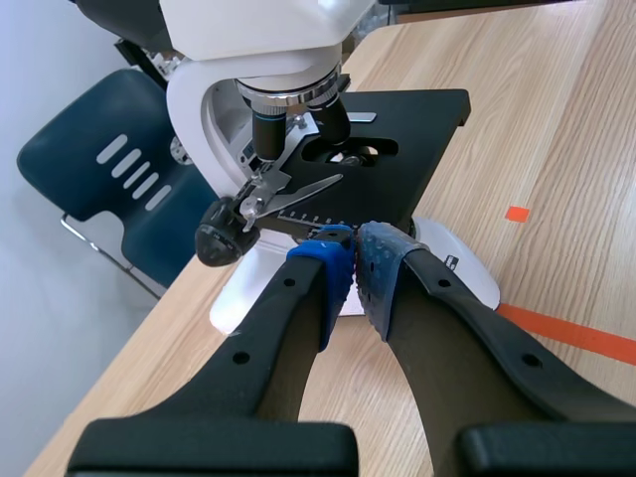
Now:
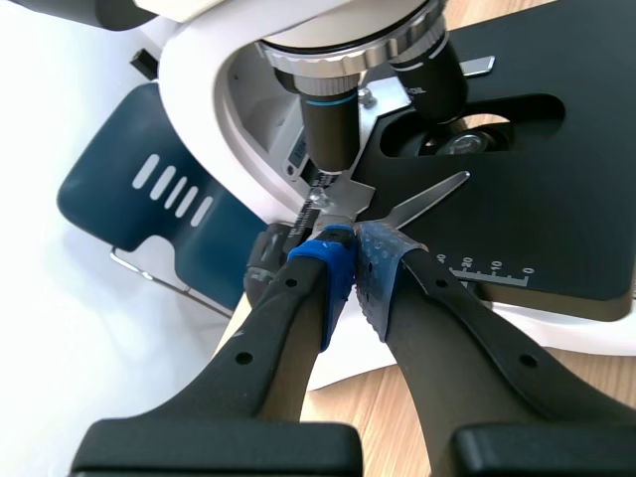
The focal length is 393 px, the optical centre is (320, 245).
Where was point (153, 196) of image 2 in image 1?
[114, 174]
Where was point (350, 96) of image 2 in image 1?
[281, 117]
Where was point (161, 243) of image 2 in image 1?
[113, 220]
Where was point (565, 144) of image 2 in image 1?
[392, 167]
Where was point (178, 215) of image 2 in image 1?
[134, 196]
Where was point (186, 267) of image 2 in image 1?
[132, 247]
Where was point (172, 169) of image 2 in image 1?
[138, 152]
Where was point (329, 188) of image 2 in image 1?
[264, 173]
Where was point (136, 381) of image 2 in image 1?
[61, 346]
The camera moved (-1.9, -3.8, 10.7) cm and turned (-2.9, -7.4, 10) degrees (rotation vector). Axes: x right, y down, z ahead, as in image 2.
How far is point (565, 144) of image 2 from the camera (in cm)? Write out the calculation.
Same point in image 1: (392, 167)
Lens distortion: small
With the camera's turn undone = (392, 167) rotated by (2.9, 7.4, -10) degrees = (430, 127)
Parallax in x = 430 - 565 = -135 px
Pixels from centre = 430 - 320 = 110 px
Depth = (focal length × move right - pixels from centre × move ahead) / parallax = (393 × (-1.9) - 110 × 10.7) / (-135) = (-746.7 - 1177) / (-135) = -1923.7 / (-135) = 14.2 cm
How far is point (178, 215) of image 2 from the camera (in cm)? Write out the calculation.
Same point in image 1: (134, 196)
Lens distortion: small
With the camera's turn undone = (134, 196) rotated by (2.9, 7.4, -10) degrees = (185, 206)
Parallax in y = 206 - 215 = -9 px, too small to triangulate
Estimated depth ≈ 116.9 cm
